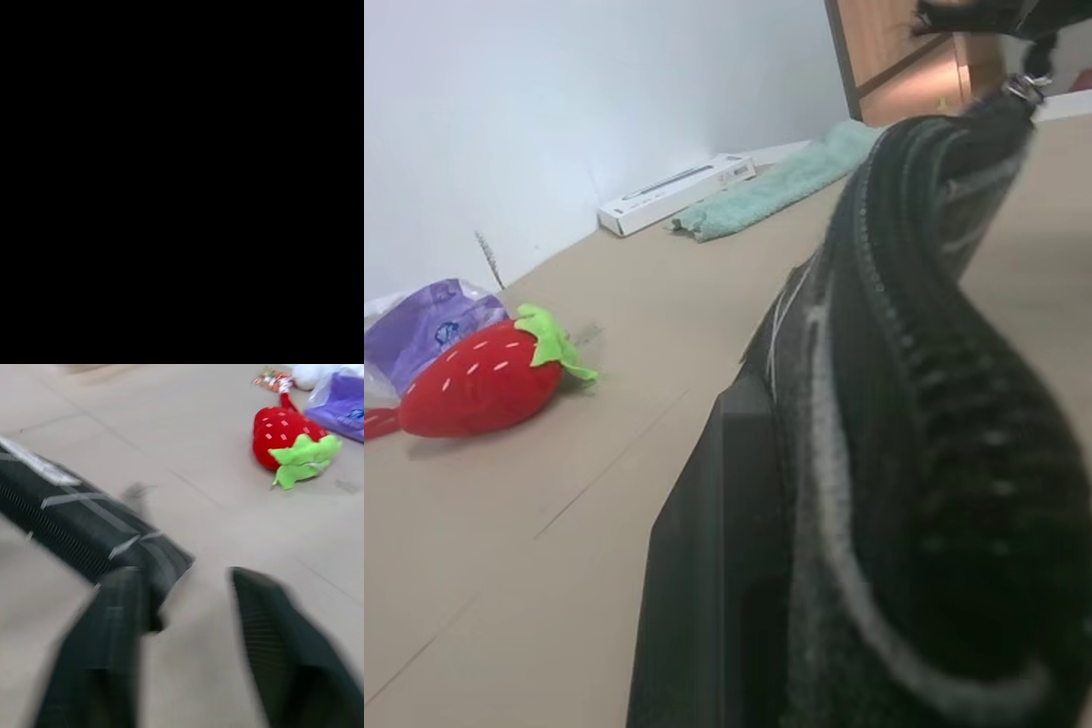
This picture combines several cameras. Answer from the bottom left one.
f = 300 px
From the camera's viewpoint, the farther of the grid pouch at (x=59, y=519) and the spot at pixel (x=268, y=710) is the grid pouch at (x=59, y=519).
From the viewpoint of this photo, the spot at pixel (x=232, y=463) is 373 mm away.
The distance from the camera to the spot at pixel (x=299, y=455) comes out to 330 mm.
